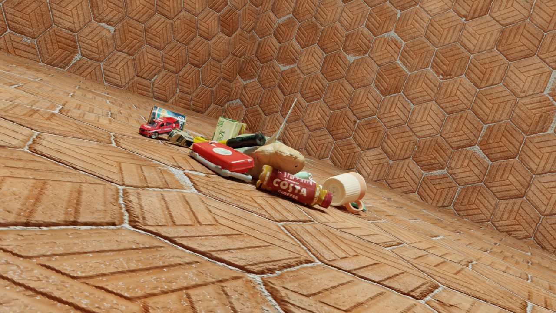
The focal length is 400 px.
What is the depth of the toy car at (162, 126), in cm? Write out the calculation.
Endpoints: (140, 133), (176, 119)
Actual span ≈ 11.1 cm
Apparent span = √((176 − 140)² + (133 − 119)²) = 39 px
Depth = focal length × actual span ÷ apparent span = 400 × 11.1 ÷ 39 = 113.8 cm
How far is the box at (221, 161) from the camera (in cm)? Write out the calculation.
Endpoints: (189, 151), (251, 179)
Actual span ≈ 16.7 cm
Apparent span = √((251 − 189)² + (179 − 151)²) = 68 px
Depth = focal length × actual span ÷ apparent span = 400 × 16.7 ÷ 68 = 98.2 cm
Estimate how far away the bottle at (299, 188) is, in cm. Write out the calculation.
Endpoints: (259, 175), (331, 201)
Actual span ≈ 17.8 cm
Apparent span = √((331 − 259)² + (201 − 175)²) = 77 px
Depth = focal length × actual span ÷ apparent span = 400 × 17.8 ÷ 77 = 92.5 cm
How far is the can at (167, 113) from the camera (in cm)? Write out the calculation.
Endpoints: (151, 112), (185, 123)
Actual span ≈ 11.5 cm
Apparent span = √((185 − 151)² + (123 − 112)²) = 36 px
Depth = focal length × actual span ÷ apparent span = 400 × 11.5 ÷ 36 = 127.8 cm
